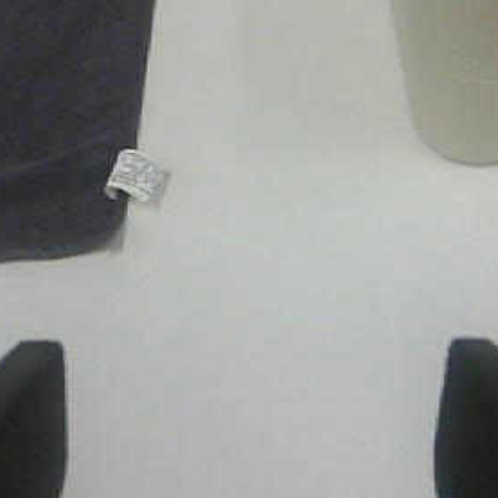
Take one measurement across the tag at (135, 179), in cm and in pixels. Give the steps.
Actual size: about 2.7 cm
Endpoints: (114, 169), (159, 192)
Size in pixels = sqrt((159 - 114)^2 + (192 - 169)^2) = 51 px
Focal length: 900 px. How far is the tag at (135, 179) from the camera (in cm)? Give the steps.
Depth = focal length * actual size / size in pixels = 900 * 2.7 / 51 = 47.6 cm
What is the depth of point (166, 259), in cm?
44.9
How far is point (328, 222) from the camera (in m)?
0.46
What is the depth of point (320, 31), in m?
0.55
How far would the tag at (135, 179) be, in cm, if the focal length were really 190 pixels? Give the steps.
Depth = focal length * actual size / size in pixels = 190 * 2.7 / 51 = 10.1 cm
